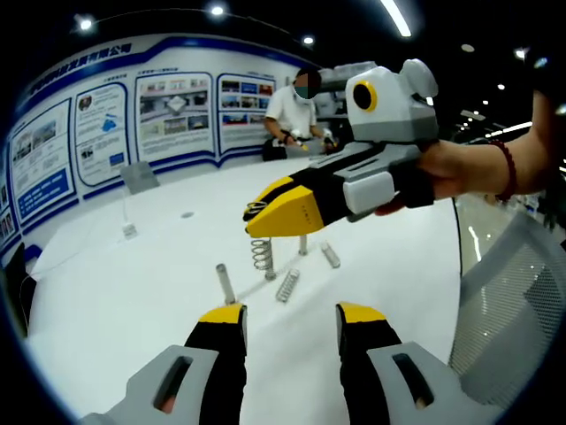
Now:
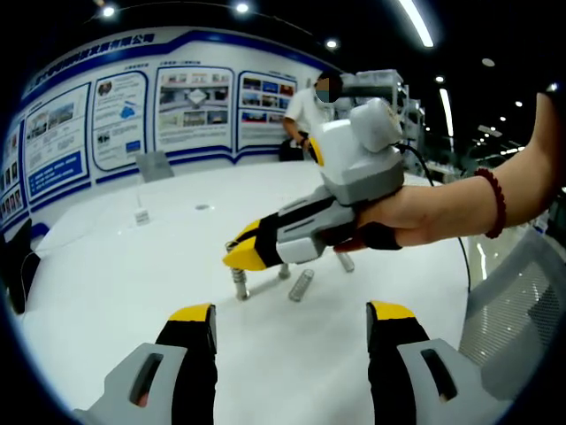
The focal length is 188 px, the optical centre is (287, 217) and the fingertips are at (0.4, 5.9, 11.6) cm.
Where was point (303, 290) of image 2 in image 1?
[290, 290]
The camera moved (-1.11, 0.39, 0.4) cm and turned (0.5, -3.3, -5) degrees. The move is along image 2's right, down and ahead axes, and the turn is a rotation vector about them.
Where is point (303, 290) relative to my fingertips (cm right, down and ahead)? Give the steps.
In image 1: (290, 290)
Lens distortion: small
Without the rotation = (290, 290) rotated by (-0.5, 3.3, 5) degrees = (294, 292)
Shift in x = 294 - 303 = -9 px, too small to triangulate
Depth ≈ 22.4 cm
Right of the camera ≈ 2.0 cm
Down from the camera ≈ 9.3 cm
Offset = (right, down, depth) - fingertips = (2.0, 9.3, 22.4) - (0.4, 5.9, 11.6) = (1.6, 3.4, 10.8) cm
Between the fingers? no
